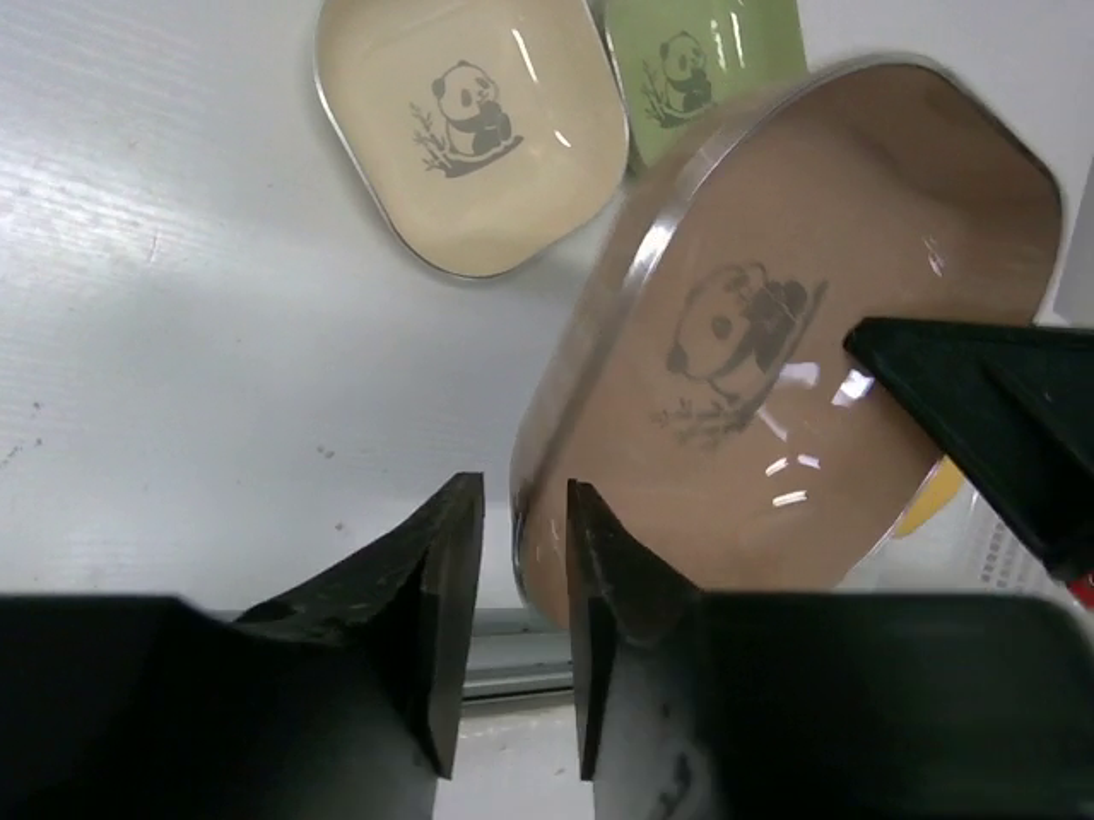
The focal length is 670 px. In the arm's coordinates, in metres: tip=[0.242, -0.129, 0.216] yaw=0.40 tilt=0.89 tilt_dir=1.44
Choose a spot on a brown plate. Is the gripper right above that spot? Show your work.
Brown plate: pixel (787, 342)
Where the gripper would land: (309, 394)
Error right in the picture: about 0.101 m
Error up in the picture: about 0.031 m
Picture right, in the arm's axes = (cos(yaw), sin(yaw)) = (cos(0.40), sin(0.40)) = (0.921, 0.389)
Picture up, in the arm's axes = (-sin(yaw), cos(yaw)) = (-0.389, 0.921)
Move = error right * picture right + error up * picture up = 0.101 * (0.921, 0.389) + 0.031 * (-0.389, 0.921) = (0.081, 0.068) m
New position = tip + move = (0.242, -0.129) + (0.081, 0.068) = (0.323, -0.061) m
Distance to move = sqrt(0.081^2 + 0.068^2) = 0.106 m
Lined up (within 0.02 m)? 0.106 >= 0.02, so no
